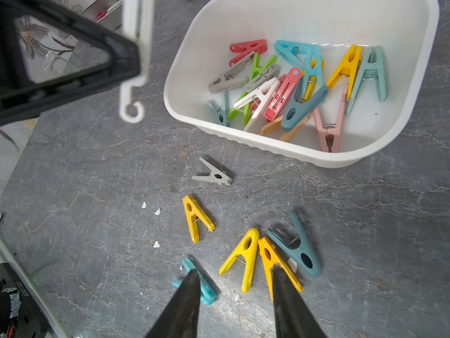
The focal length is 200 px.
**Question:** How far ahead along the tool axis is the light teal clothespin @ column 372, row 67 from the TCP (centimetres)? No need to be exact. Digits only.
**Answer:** 16

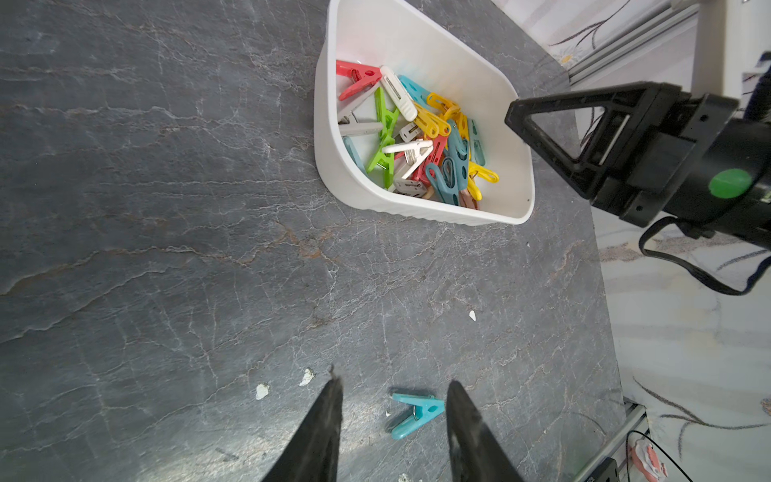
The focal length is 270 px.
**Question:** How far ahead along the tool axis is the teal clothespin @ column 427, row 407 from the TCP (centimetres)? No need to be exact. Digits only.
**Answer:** 9

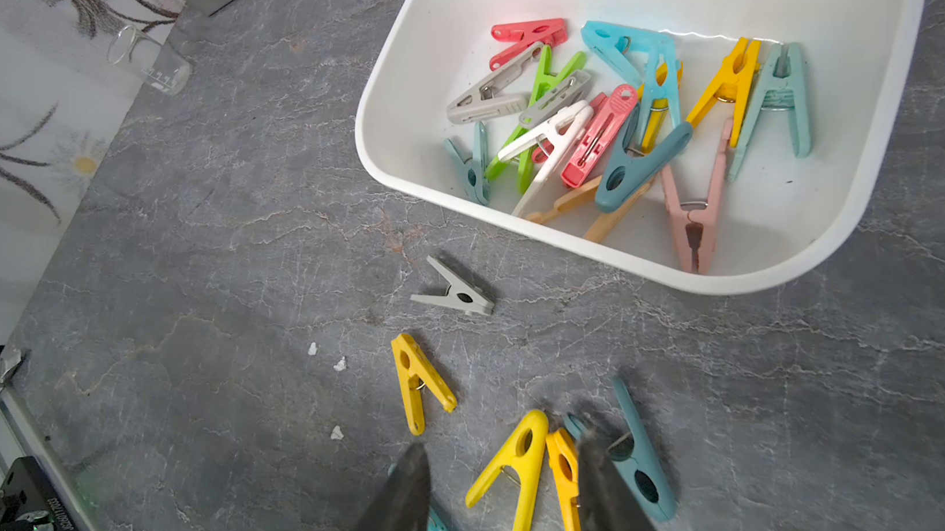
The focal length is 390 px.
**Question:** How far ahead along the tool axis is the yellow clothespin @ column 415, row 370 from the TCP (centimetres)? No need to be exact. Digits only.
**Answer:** 12

